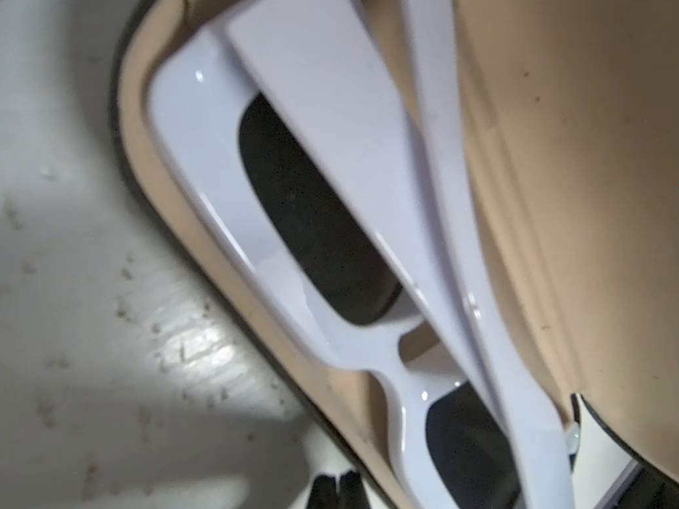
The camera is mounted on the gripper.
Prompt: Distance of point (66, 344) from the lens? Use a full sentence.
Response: Seen from the camera, point (66, 344) lies at a depth of 0.068 m.

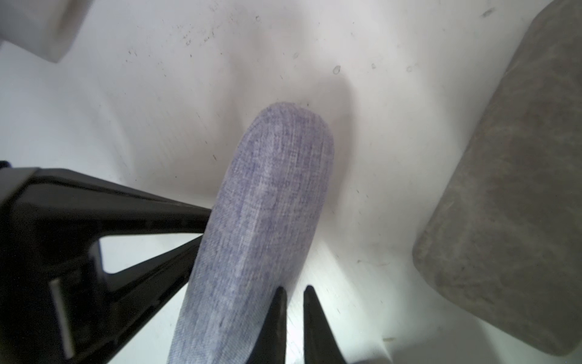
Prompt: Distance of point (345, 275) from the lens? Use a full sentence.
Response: Seen from the camera, point (345, 275) lies at a depth of 0.135 m.

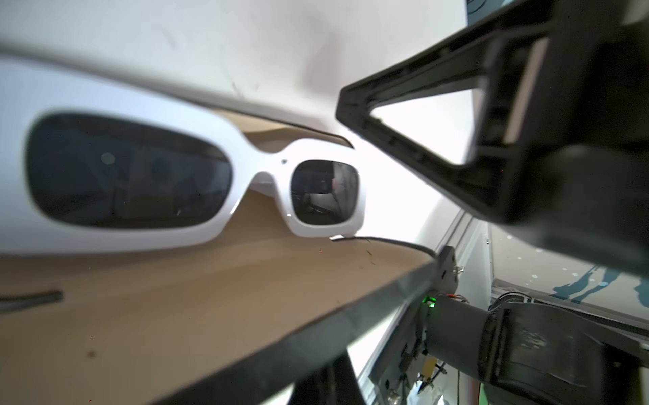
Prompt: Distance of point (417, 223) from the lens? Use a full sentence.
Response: Seen from the camera, point (417, 223) lies at a depth of 0.262 m.

